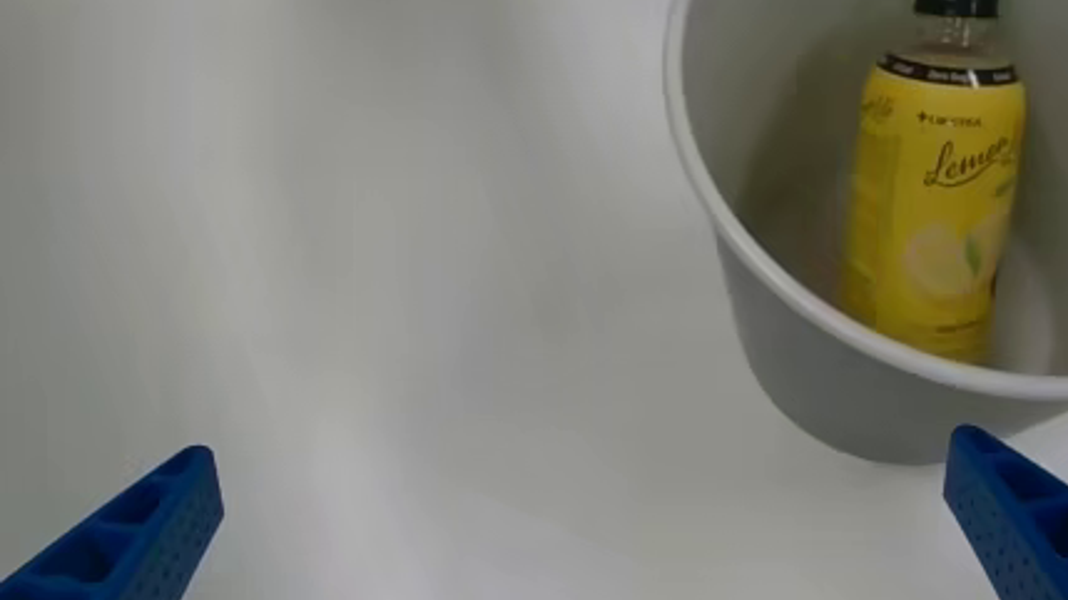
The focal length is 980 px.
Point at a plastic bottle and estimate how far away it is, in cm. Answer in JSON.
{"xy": [937, 187], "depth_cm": 37.8}
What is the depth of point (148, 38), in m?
0.63
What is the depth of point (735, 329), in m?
0.51
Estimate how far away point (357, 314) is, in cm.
53.2
